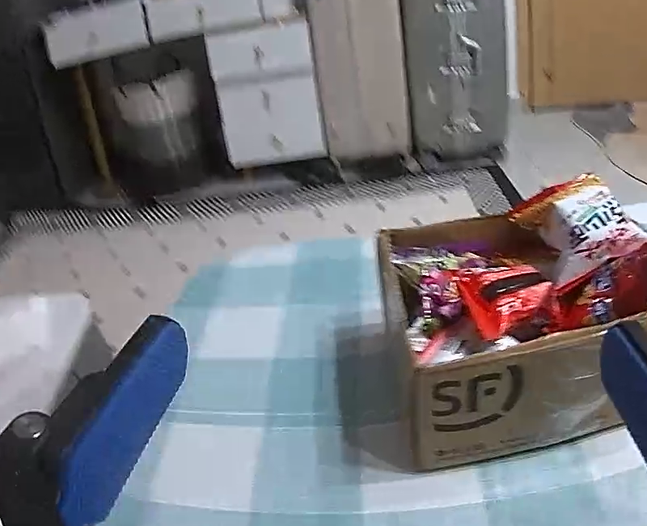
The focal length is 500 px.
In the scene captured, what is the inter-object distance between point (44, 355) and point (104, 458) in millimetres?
730

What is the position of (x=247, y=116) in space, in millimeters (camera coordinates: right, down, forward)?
(-317, -583, 1955)

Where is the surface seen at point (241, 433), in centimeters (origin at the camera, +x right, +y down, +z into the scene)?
(-7.2, 14.5, 40.4)

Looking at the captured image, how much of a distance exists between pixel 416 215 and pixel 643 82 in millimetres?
1973

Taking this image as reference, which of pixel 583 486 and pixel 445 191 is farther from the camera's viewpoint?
pixel 445 191

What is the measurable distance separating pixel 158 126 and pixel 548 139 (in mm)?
1786

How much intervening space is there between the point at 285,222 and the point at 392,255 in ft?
4.762

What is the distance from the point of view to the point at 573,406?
1.025ft

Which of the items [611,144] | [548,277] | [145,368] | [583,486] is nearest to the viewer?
[145,368]

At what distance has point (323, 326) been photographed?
510 millimetres

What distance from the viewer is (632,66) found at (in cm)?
239.2

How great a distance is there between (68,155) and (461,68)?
1871 mm

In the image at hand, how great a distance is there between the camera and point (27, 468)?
0.065 metres

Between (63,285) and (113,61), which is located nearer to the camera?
(63,285)

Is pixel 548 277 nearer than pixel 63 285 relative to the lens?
Yes

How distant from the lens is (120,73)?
2045mm

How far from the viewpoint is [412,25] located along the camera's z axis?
66.12 inches

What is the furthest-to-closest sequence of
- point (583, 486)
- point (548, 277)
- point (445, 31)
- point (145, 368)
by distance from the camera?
point (445, 31) → point (548, 277) → point (583, 486) → point (145, 368)

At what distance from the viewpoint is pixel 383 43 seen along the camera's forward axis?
1.730 m

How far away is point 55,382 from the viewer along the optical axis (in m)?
0.634

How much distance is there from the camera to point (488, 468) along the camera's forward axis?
0.336 metres

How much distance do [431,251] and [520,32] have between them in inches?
95.98

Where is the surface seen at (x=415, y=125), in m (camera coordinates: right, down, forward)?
(0.363, -0.548, 1.912)
